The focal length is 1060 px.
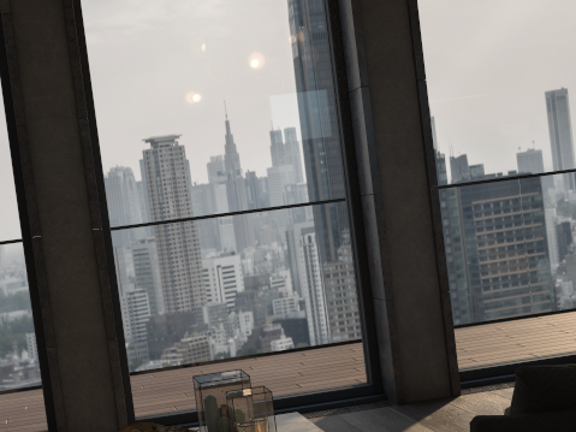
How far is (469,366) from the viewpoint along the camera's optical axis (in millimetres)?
6467

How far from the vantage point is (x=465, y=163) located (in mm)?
6478

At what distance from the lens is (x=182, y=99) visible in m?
6.11

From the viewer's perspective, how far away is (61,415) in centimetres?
564

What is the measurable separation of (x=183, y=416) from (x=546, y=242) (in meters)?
2.43

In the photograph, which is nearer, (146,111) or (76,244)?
(76,244)

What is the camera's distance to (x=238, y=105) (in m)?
6.18

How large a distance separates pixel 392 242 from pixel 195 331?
124cm

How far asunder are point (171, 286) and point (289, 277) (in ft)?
2.28

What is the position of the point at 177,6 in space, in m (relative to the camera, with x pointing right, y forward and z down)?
(-0.64, 6.11, -1.19)

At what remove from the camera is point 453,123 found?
21.2ft

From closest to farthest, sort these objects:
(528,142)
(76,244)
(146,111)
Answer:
(76,244) → (146,111) → (528,142)

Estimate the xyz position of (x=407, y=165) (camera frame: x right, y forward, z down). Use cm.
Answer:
(67, 612, -28)

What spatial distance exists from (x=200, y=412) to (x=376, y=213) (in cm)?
227

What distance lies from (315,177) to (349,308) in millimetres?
798

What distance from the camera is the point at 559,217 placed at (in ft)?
21.7

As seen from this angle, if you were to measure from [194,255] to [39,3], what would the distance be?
164cm

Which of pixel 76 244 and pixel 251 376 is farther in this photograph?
pixel 251 376

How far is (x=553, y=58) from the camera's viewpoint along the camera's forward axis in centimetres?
661

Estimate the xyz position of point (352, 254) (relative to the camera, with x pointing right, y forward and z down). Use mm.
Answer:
(380, 6320, 230)

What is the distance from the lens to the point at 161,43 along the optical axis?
240 inches

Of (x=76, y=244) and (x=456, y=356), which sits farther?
(x=456, y=356)

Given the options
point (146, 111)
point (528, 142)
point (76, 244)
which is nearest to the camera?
point (76, 244)
